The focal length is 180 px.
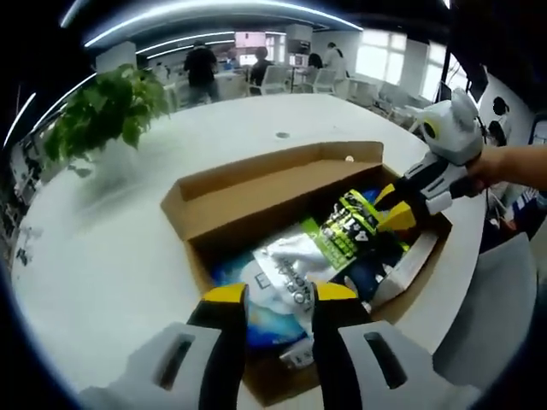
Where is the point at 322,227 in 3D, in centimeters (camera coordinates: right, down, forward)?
(5.0, 2.8, 20.9)

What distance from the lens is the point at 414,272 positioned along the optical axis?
0.147 meters

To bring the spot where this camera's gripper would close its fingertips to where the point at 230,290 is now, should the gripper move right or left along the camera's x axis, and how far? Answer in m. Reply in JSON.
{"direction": "left", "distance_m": 0.025}

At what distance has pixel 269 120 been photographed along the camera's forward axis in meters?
0.594

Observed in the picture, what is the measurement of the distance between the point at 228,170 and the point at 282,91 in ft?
9.111

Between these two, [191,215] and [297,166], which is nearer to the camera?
[191,215]

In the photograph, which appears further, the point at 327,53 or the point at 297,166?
the point at 327,53

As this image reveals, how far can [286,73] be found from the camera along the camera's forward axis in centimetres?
226.2

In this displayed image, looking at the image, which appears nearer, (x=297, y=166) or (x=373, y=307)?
(x=373, y=307)

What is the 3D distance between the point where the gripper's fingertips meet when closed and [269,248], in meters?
0.072

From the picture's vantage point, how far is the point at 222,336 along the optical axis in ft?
0.161

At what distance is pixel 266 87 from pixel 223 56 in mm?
1719

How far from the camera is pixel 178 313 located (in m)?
0.165

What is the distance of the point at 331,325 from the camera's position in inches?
2.57

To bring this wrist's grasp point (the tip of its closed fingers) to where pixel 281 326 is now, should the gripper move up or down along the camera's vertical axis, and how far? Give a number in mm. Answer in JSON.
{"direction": "down", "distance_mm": 70}

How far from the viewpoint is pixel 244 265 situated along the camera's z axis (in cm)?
18.6

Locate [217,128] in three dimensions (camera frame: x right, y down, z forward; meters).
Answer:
(-0.208, -0.251, 0.542)

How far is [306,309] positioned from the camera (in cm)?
15.6

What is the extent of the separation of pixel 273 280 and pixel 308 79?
11.298 ft

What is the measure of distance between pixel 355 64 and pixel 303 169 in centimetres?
550.9

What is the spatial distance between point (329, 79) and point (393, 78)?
2.321 meters

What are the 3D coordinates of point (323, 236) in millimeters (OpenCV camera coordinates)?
(50, 37, 202)

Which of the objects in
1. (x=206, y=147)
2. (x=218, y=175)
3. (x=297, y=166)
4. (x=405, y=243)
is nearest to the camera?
(x=405, y=243)

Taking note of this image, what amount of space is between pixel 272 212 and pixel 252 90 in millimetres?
2717

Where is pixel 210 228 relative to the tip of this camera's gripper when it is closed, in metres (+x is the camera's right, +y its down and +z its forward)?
(-0.061, -0.028, 0.032)

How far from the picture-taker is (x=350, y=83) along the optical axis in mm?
3589

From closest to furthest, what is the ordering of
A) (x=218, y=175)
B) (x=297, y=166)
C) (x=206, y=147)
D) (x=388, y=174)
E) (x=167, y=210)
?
(x=167, y=210)
(x=388, y=174)
(x=218, y=175)
(x=297, y=166)
(x=206, y=147)
